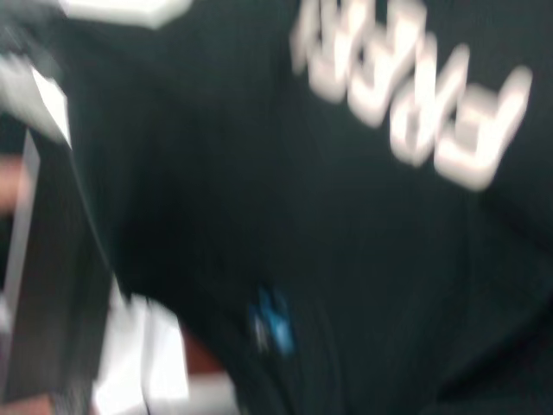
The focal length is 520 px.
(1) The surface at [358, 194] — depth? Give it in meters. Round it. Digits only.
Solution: 0.33
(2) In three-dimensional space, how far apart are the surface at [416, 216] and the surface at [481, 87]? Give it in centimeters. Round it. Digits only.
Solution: 8
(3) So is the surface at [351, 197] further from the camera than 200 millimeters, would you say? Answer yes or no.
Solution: yes
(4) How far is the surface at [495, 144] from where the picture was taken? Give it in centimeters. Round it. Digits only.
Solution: 27
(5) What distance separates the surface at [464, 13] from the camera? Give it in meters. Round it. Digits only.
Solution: 0.29
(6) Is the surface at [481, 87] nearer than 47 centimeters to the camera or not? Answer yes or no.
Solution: yes
